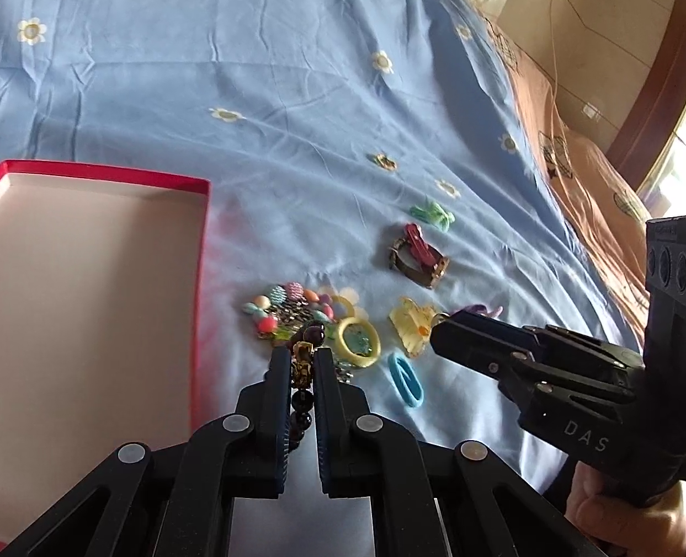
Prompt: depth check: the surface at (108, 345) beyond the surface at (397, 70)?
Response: no

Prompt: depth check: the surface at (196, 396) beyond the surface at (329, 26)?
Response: no

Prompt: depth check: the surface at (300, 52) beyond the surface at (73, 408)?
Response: yes

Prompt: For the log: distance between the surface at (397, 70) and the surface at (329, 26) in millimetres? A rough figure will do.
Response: around 159 mm

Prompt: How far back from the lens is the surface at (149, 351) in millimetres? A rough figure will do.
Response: around 177 mm

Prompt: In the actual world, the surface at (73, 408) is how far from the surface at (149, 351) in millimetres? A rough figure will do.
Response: around 61 mm

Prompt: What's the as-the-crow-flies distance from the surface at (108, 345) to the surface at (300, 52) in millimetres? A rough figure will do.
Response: around 517 mm

